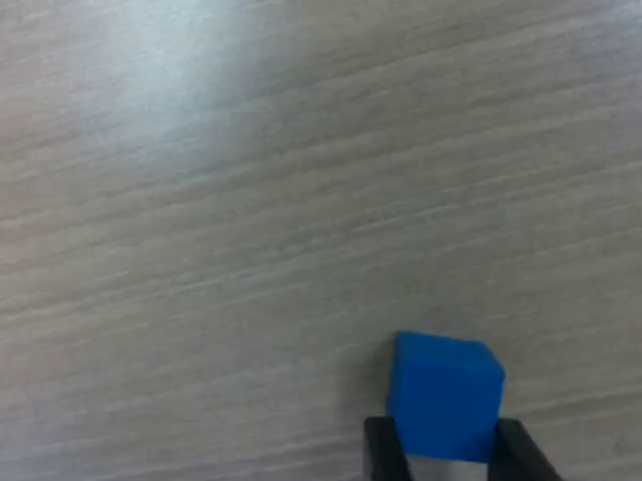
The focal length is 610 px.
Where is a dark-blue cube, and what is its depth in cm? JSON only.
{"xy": [444, 396], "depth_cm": 15.4}
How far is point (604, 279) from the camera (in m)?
0.174
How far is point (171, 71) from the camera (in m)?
0.175
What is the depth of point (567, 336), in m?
0.177
